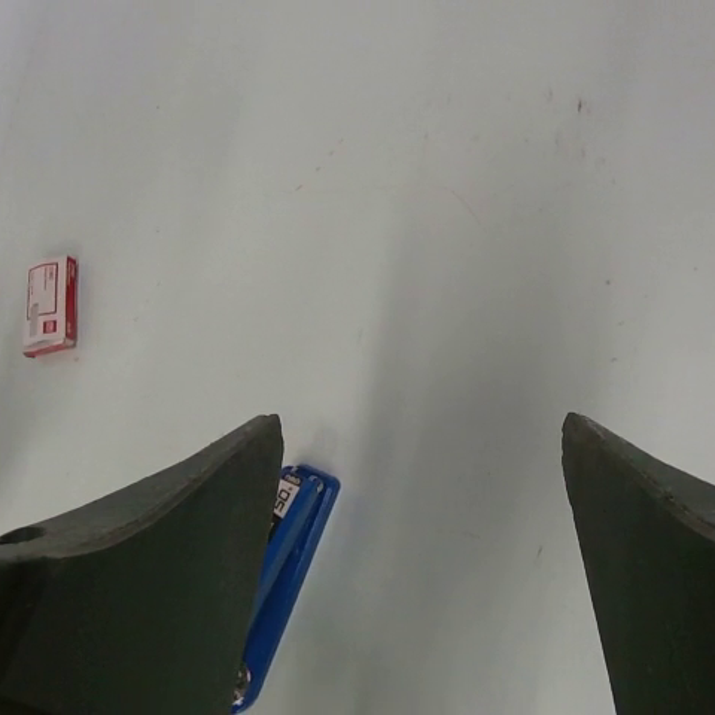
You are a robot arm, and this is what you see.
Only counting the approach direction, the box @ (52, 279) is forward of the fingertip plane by 24.8 cm.
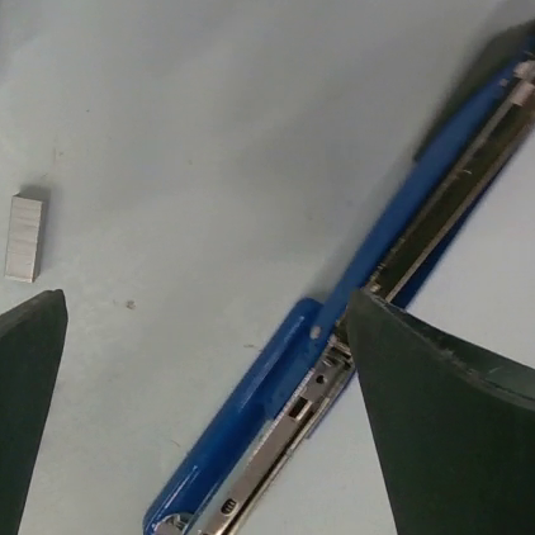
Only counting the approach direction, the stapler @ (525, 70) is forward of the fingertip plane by 7.5 cm.
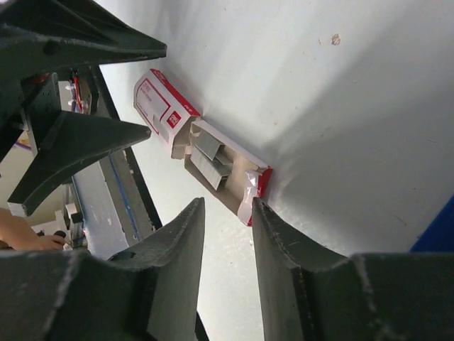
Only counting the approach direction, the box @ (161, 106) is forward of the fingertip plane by 9.2 cm.
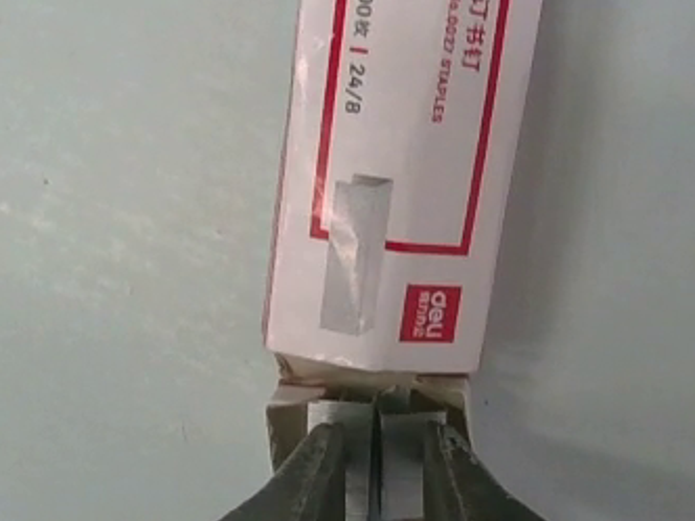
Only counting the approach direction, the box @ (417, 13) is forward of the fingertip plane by 3.2 cm.
